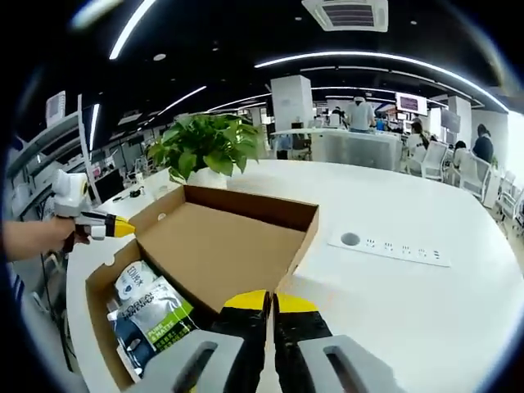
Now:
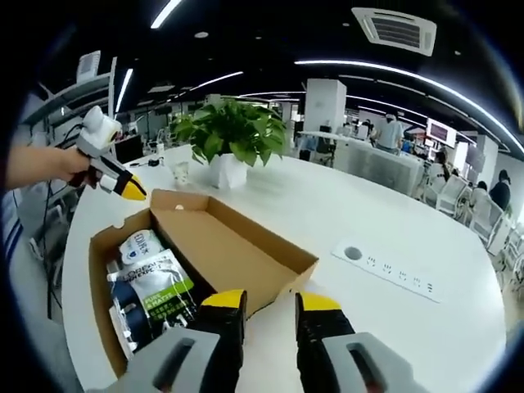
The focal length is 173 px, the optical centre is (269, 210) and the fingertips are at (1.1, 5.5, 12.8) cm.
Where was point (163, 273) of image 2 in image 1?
[160, 301]
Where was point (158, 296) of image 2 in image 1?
[160, 327]
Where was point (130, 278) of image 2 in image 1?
[130, 314]
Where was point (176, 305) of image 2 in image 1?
[180, 332]
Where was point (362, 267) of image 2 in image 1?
[362, 250]
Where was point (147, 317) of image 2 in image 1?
[153, 351]
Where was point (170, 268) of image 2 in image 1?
[167, 295]
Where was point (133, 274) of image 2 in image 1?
[132, 309]
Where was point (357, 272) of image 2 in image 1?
[357, 256]
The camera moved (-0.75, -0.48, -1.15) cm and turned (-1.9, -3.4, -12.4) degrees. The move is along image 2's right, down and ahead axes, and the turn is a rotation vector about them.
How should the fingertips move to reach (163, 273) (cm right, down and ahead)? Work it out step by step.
In image 1: (160, 301)
Lens distortion: too large to triangulate
Depth ≈ 19.1 cm
Right of the camera ≈ -14.4 cm
Down from the camera ≈ 8.4 cm
From the fingertips = (right, down, depth) - fingertips = (-14.4, 8.4, 19.1) - (1.1, 5.5, 12.8) = (-15.5, 2.9, 6.3) cm
If I closed now, would that point be between the fingertips? no
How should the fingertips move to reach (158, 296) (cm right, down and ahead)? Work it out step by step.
In image 1: (160, 327)
Lens distortion: too large to triangulate
Depth ≈ 15.9 cm
Right of the camera ≈ -13.5 cm
Down from the camera ≈ 10.4 cm
From the fingertips = (right, down, depth) - fingertips = (-13.5, 10.4, 15.9) - (1.1, 5.5, 12.8) = (-14.6, 4.9, 3.1) cm
If I closed now, would that point be between the fingertips? no
